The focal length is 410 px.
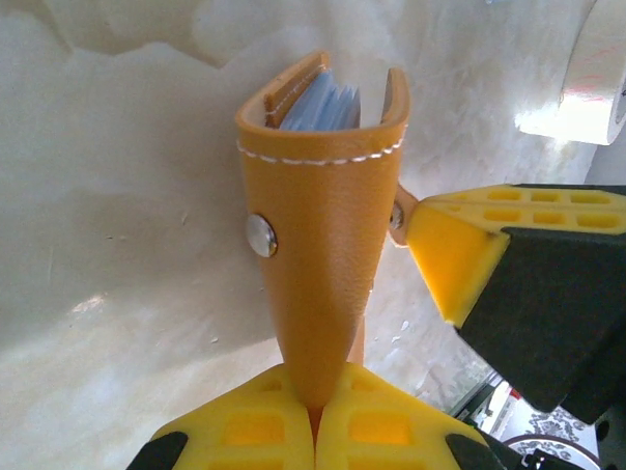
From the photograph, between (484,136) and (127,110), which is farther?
(484,136)

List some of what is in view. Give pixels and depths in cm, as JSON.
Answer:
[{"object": "metal snap stud", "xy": [261, 236], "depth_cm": 6.4}, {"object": "orange wallet", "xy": [323, 197], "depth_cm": 5.9}]

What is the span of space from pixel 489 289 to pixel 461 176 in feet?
0.449

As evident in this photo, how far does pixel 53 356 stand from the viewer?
0.094 m

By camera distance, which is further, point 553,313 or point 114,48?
point 553,313

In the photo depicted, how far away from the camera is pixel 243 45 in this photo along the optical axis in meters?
0.105

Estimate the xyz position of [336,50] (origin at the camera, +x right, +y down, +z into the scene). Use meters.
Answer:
(0.007, -0.058, 0.129)

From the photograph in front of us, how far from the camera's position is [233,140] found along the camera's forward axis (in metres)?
0.112

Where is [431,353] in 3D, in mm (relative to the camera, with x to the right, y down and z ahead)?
(86, 86, 294)

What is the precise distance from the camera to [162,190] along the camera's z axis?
0.101 metres

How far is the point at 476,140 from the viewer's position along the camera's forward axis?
23.1cm

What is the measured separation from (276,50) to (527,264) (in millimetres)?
87

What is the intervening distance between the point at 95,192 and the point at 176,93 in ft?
0.096

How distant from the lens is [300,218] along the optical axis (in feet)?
0.200

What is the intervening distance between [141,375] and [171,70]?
0.082 metres

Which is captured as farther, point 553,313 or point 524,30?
point 524,30

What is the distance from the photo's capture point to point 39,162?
3.15 inches

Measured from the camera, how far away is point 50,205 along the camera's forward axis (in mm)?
84
